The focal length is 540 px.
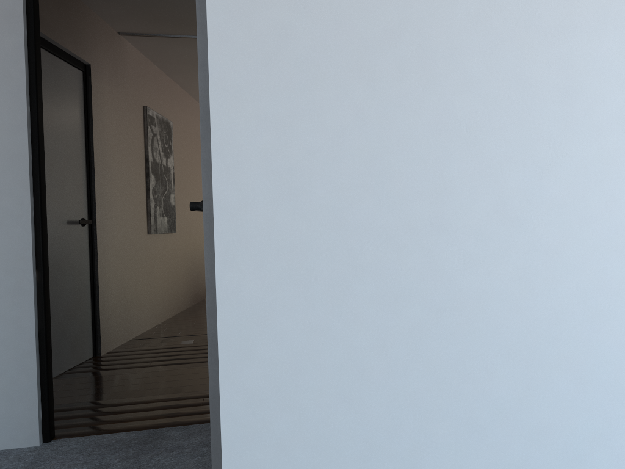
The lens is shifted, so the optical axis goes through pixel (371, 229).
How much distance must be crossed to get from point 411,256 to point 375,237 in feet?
0.25

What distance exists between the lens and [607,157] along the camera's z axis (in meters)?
1.04

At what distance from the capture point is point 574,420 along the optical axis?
103 cm

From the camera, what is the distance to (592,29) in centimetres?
103

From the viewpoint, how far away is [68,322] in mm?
3506

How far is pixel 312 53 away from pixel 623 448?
96 centimetres

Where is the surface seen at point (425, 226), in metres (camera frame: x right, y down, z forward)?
(0.10, -0.01, 1.01)

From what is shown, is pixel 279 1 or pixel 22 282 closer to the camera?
pixel 279 1

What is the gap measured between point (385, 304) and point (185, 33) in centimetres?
413

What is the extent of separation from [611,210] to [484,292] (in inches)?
11.6

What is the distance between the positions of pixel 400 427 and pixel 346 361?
0.16 m

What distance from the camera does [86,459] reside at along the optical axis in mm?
2113

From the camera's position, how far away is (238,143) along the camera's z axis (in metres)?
0.99

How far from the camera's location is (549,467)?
1033mm

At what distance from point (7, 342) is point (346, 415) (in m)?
1.92

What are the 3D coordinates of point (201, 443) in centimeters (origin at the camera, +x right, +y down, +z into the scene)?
(-71, 89, 224)

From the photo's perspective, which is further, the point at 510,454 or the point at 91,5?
the point at 91,5

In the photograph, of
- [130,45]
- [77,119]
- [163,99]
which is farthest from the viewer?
[163,99]

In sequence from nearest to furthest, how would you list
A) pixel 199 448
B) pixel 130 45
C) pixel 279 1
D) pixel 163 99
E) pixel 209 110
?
pixel 279 1 → pixel 209 110 → pixel 199 448 → pixel 130 45 → pixel 163 99

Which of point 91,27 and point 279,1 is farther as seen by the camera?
point 91,27

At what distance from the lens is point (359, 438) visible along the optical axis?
101 cm

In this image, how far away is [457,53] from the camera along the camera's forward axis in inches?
39.9

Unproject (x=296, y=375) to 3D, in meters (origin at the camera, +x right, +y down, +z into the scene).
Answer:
(-0.14, 0.27, 1.00)
